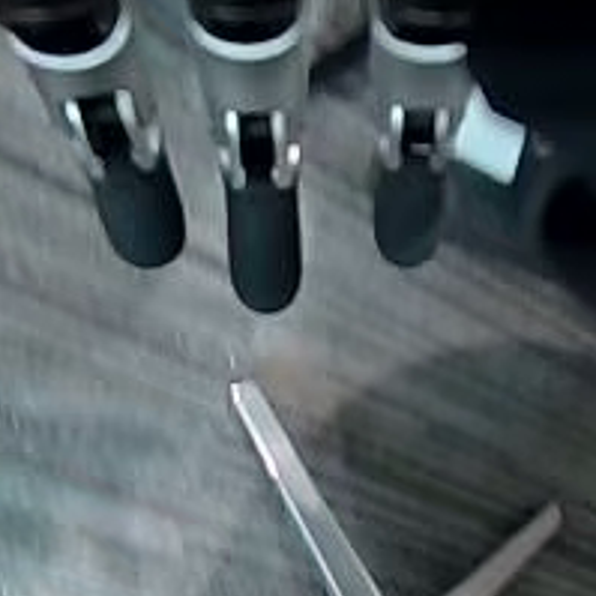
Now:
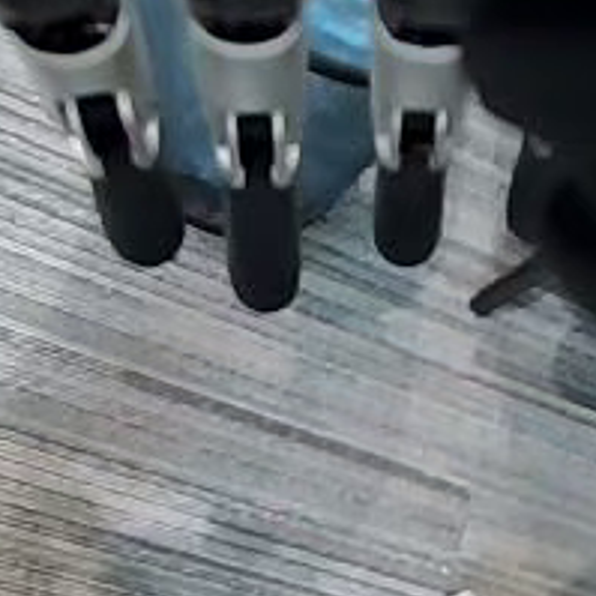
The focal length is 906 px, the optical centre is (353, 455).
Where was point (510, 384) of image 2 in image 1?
[320, 180]
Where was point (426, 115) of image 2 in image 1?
on the gripper
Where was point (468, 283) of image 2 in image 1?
hidden
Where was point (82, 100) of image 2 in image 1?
on the gripper
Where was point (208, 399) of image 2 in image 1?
out of view
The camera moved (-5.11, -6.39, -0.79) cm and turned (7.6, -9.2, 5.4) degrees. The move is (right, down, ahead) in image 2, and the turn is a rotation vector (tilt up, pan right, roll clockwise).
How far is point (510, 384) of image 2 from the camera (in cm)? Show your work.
Match in image 1: (320, 180)
Lens distortion: small
With the camera's turn undone = (320, 180) rotated by (-7.6, 9.2, -5.4) degrees = (445, 303)
Shift in y = 303 - 384 = -81 px
Pixels from centre = 303 - 455 = -152 px
Depth = (focal length * move down - pixels from centre * move ahead) / shift = (906 * (-6.39) - (-152) * (-0.79)) / (-81) = (-5789.34 - 120.08) / (-81) = -5909.42 / (-81) = 73.0 cm
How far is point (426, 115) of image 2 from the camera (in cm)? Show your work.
Match in image 1: it moves with the camera, so can't triangulate
Depth by eye: about 15.1 cm
